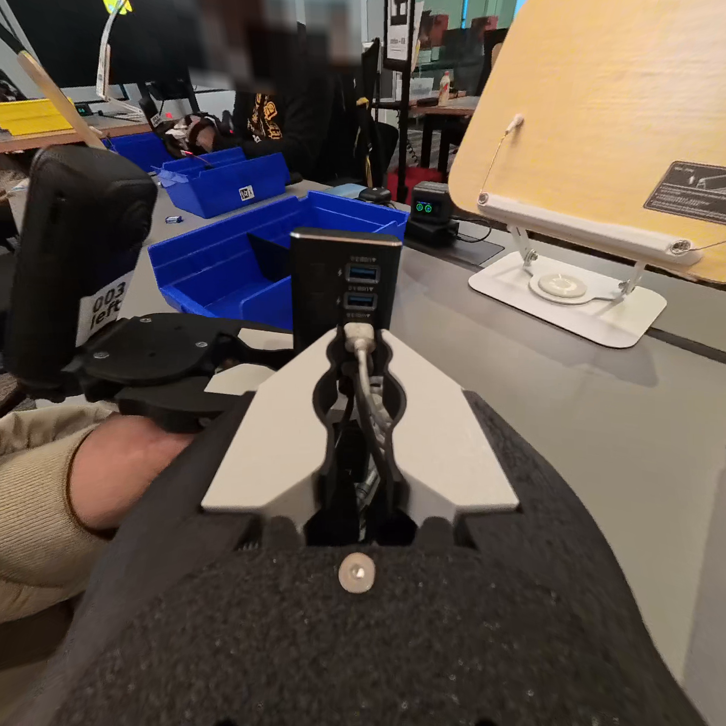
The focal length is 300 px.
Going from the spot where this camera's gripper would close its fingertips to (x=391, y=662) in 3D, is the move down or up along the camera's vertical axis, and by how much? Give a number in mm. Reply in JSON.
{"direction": "down", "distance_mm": 55}

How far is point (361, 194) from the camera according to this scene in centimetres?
73.9

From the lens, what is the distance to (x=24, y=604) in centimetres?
16.4

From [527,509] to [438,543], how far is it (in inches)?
0.83

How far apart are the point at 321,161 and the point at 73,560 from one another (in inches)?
52.99

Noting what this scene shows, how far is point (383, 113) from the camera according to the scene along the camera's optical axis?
3.630m

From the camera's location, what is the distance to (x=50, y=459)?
6.16 inches

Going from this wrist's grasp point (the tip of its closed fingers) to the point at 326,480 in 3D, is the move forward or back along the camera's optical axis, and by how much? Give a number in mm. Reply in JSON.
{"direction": "back", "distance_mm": 81}

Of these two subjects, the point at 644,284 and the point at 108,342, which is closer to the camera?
the point at 108,342

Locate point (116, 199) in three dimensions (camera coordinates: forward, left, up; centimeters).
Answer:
(11.6, 9.4, 6.3)

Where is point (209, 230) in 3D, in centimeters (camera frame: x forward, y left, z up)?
(43.3, 21.8, 18.8)

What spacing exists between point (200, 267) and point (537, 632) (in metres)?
0.507

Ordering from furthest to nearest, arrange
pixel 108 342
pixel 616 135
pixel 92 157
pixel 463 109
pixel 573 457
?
1. pixel 463 109
2. pixel 616 135
3. pixel 573 457
4. pixel 108 342
5. pixel 92 157

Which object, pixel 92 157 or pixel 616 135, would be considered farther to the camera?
pixel 616 135

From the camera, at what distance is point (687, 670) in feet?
0.568

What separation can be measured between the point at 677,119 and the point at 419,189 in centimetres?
35.8

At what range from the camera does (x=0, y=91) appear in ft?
4.552

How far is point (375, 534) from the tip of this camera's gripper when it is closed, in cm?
16.4

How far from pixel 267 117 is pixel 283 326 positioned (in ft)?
3.748

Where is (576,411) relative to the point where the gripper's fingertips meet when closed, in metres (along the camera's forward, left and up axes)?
(0.149, -0.211, -0.063)

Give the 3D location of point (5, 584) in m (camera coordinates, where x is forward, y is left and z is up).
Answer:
(0.157, 0.184, -0.114)

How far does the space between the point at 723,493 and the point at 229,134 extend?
148.7 cm

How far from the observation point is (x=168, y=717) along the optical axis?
0.037 m

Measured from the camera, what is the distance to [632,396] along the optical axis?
12.23 inches

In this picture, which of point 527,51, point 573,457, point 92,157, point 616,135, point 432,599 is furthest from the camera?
point 527,51

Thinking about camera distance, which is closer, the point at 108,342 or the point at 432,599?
the point at 432,599

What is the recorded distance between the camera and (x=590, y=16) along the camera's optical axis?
301 millimetres
